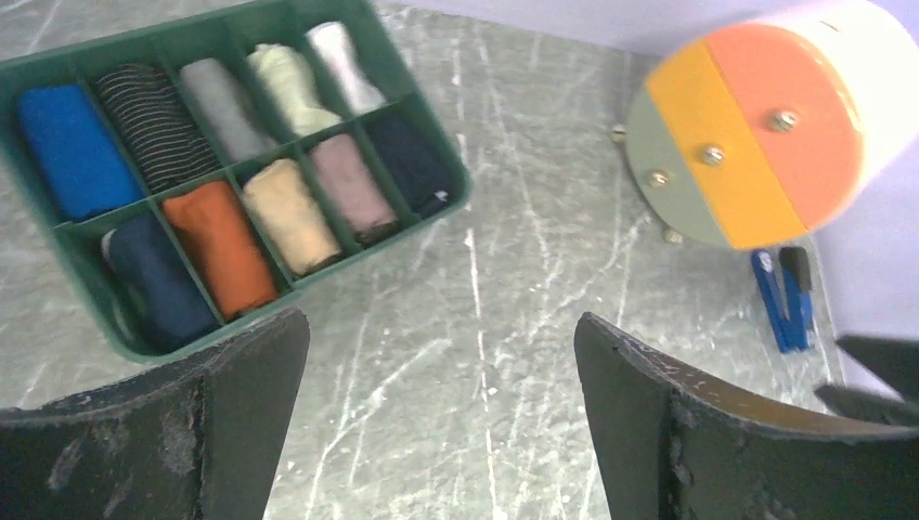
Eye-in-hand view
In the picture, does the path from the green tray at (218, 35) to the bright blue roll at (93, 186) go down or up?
down
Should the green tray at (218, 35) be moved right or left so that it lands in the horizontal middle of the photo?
right
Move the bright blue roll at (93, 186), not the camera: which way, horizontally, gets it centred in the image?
right
